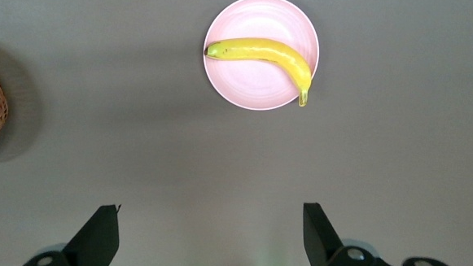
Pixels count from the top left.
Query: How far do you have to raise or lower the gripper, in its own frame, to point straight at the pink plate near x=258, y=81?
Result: up 3.6 cm
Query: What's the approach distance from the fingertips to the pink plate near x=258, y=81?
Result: approx. 41.0 cm
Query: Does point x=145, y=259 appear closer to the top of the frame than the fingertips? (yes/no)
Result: no
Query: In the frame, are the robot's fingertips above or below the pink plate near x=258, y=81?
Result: below
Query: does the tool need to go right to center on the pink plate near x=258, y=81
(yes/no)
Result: yes
